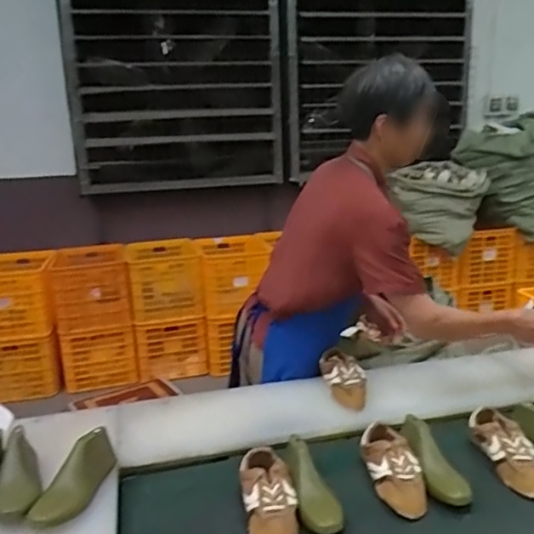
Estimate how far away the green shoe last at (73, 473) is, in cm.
99.1
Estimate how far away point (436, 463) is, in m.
1.05
